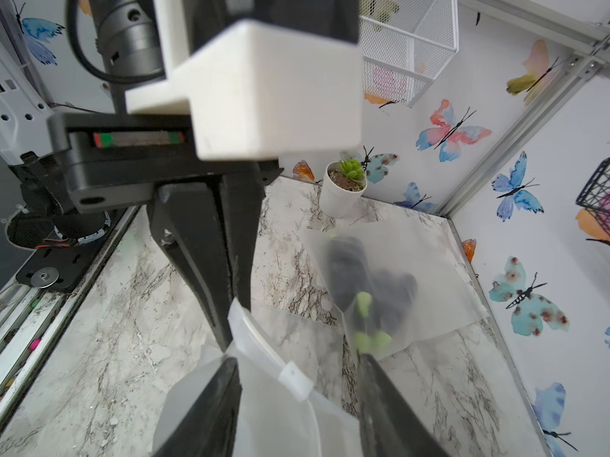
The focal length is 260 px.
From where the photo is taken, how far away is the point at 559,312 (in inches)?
18.08

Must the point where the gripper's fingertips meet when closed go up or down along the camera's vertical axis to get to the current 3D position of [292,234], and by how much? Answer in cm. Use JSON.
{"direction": "up", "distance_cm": 4.0}

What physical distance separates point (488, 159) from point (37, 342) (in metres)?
0.87

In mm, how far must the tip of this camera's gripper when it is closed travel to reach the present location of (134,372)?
325

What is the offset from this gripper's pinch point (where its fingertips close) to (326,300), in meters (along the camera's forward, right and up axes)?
(0.357, 0.041, -0.067)

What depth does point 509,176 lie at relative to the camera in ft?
1.94

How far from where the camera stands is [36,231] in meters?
0.36

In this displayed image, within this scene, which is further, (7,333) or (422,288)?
(422,288)

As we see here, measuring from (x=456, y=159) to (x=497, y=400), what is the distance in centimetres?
46.9

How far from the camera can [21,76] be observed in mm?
260

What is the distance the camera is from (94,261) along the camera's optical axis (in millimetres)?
373

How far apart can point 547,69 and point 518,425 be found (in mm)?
582

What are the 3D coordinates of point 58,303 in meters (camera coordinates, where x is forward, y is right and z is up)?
(0.328, -0.335, -0.095)

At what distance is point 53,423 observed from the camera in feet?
0.87

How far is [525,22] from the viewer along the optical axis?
1.376 feet

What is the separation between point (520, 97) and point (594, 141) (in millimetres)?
145

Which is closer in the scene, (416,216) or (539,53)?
(539,53)

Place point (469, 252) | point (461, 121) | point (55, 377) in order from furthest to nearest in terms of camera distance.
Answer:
point (469, 252), point (461, 121), point (55, 377)

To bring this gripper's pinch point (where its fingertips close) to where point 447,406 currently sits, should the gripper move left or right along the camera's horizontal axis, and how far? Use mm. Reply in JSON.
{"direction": "right", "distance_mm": 220}

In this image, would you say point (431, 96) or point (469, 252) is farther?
point (469, 252)

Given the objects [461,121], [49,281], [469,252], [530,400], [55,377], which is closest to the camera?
[55,377]

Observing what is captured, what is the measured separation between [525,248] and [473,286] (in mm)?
117

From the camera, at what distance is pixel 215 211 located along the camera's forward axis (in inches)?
4.32

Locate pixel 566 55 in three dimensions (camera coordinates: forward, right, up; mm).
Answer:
(483, 468, 290)

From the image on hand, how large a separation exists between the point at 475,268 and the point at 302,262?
17.01 inches

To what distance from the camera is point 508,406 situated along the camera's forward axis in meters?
0.43

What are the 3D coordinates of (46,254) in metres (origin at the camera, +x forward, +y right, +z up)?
(0.351, -0.375, -0.035)
